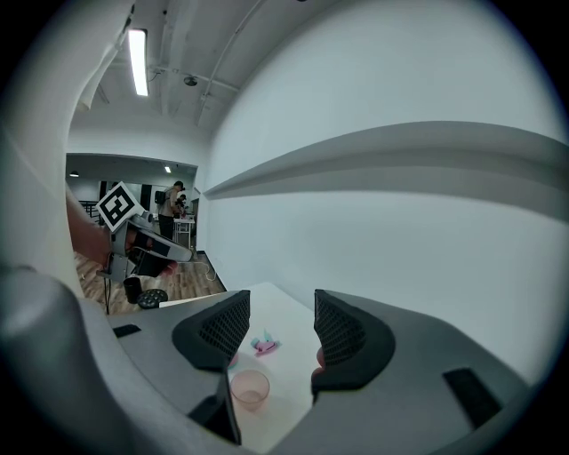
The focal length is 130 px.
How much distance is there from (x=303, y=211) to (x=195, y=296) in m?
1.870

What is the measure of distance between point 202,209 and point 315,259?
3.293m

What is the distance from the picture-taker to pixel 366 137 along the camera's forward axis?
0.349 m

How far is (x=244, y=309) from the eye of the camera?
0.090m

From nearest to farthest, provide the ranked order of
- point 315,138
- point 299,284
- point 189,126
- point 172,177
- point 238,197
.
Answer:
point 315,138 < point 299,284 < point 238,197 < point 189,126 < point 172,177

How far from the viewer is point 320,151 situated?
52.0cm

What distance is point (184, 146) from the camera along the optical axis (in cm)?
248.9

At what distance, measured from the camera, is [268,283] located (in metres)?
0.810

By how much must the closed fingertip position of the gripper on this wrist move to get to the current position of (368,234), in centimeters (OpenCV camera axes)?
(32.6, -2.4, 34.4)

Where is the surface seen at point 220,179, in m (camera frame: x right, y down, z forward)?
(-0.766, -0.581, 1.527)

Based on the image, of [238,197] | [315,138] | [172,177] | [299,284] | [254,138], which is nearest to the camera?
[315,138]

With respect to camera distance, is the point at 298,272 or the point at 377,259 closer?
the point at 377,259

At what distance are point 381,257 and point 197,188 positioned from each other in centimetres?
363.2

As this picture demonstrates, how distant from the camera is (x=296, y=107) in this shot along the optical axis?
1.793 feet

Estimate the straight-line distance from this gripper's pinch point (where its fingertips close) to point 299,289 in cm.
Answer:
66.2

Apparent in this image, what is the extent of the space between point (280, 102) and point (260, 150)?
334mm

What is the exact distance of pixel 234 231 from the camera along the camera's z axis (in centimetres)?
147.8

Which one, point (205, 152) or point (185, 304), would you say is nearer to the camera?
point (185, 304)

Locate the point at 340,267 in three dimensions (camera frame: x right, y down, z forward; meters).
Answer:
(0.242, 0.171, 0.528)

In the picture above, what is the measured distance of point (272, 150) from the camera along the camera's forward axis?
26.70 inches

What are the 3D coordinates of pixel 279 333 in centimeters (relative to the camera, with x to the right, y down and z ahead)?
(-1.0, 39.8, 42.2)

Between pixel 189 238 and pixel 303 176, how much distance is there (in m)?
3.873

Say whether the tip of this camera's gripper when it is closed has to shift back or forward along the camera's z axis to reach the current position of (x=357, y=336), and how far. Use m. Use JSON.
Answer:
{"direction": "back", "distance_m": 0.060}

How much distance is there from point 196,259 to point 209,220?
960 millimetres

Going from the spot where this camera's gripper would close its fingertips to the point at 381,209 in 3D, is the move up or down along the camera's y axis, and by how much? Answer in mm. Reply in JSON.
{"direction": "up", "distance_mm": 114}

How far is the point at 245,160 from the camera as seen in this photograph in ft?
3.116

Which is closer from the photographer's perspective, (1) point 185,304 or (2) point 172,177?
(1) point 185,304
